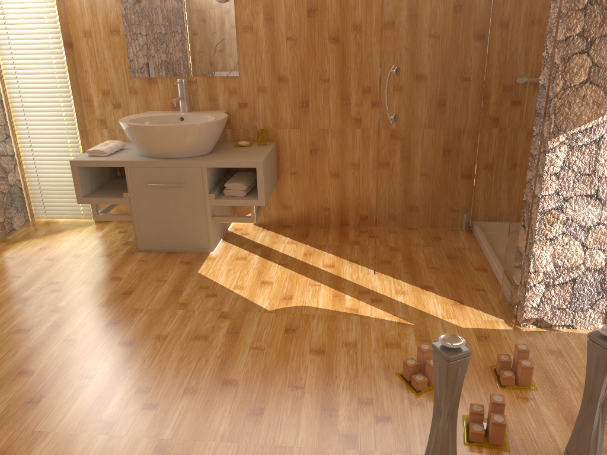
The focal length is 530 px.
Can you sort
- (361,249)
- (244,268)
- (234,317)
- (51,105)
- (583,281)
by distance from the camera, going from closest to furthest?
1. (583,281)
2. (234,317)
3. (244,268)
4. (361,249)
5. (51,105)

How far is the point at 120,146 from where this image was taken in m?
3.25

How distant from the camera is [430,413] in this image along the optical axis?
1.83 meters

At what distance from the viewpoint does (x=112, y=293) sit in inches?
107

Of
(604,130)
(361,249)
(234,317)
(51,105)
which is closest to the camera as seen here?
(604,130)

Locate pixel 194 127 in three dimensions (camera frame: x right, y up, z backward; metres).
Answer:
(-0.61, 0.56, -2.91)

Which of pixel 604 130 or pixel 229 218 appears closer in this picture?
pixel 604 130

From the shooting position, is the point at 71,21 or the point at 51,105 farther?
the point at 51,105

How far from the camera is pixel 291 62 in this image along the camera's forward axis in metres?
3.20

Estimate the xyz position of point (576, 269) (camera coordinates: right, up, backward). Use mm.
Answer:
(1129, -175, -2175)

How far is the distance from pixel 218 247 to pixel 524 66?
211 centimetres

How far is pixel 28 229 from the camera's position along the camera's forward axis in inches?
142

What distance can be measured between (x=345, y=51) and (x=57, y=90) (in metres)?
1.88

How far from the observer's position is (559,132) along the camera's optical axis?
1.99m

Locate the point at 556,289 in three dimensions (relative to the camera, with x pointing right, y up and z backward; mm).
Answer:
(1066, -261, -2216)

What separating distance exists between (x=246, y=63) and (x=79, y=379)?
2053 mm

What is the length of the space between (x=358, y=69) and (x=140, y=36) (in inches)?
53.3

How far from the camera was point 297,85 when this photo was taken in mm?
3245

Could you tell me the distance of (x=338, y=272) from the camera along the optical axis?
9.48 feet

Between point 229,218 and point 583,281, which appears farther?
point 229,218

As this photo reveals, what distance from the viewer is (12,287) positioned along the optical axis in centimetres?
280

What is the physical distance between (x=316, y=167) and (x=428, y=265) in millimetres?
985

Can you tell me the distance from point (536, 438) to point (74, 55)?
3250 millimetres
